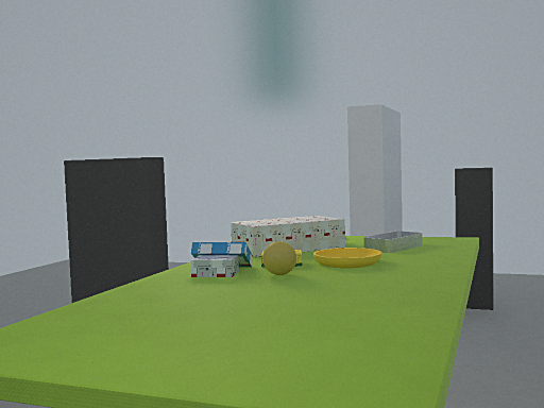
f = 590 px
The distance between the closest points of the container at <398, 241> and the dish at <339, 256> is 3.6 inches.
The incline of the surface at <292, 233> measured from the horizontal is 90 deg.
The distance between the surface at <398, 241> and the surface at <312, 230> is 8.2 inches.
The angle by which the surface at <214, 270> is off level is 90 deg.
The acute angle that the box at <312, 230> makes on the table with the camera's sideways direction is 26 deg.
